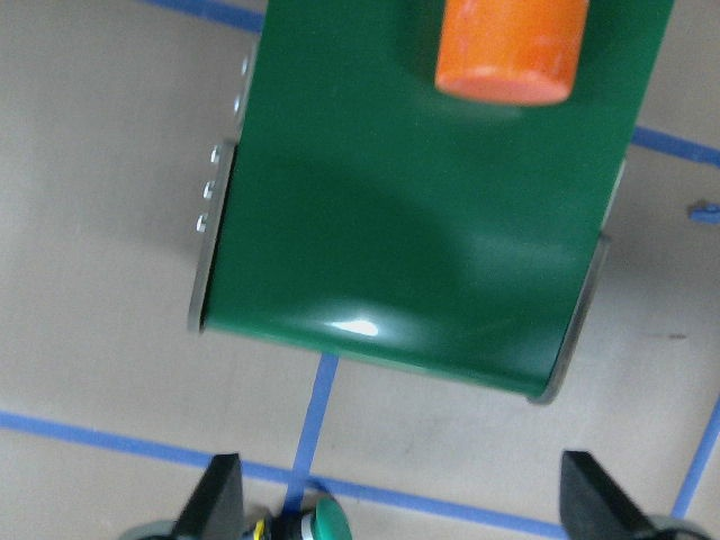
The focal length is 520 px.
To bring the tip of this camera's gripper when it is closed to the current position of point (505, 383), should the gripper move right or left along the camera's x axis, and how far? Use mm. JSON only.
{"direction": "right", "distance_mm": 49}

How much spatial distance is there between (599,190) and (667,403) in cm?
17.6

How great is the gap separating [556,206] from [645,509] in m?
0.233

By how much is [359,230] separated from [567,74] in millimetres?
93

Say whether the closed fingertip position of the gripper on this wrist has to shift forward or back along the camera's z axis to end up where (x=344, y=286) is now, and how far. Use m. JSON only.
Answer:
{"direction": "forward", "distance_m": 0.050}

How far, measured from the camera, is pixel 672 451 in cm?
31.9

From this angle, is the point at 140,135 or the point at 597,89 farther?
the point at 140,135

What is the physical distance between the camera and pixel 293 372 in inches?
11.46

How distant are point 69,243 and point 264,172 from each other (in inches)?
5.38

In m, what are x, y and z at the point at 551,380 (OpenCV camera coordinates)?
(0.080, 0.048, 0.224)

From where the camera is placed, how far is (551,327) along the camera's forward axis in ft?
0.719

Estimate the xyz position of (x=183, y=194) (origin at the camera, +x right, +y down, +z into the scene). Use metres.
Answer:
(-0.093, -0.039, 0.269)

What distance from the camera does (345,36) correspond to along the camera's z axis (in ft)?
0.629

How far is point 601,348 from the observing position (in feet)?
0.992

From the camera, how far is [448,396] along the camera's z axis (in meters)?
0.300

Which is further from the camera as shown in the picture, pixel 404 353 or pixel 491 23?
pixel 404 353

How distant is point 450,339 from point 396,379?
8.7 centimetres

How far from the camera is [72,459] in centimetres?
29.1

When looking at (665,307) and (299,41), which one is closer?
(299,41)

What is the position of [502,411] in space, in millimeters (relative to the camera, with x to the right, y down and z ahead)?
(80, 83, 305)

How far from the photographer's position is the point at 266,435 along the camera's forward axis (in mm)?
297

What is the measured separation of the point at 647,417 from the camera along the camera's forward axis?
1.027 ft

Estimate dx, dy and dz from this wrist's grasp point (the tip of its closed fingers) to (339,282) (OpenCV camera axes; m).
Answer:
(-0.022, -0.053, 0.050)

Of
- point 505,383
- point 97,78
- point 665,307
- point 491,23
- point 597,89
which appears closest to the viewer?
point 491,23

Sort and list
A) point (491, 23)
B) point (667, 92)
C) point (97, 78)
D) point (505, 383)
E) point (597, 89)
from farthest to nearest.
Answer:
point (667, 92), point (97, 78), point (505, 383), point (597, 89), point (491, 23)

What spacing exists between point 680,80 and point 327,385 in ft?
0.828

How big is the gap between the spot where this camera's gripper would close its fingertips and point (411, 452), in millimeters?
154
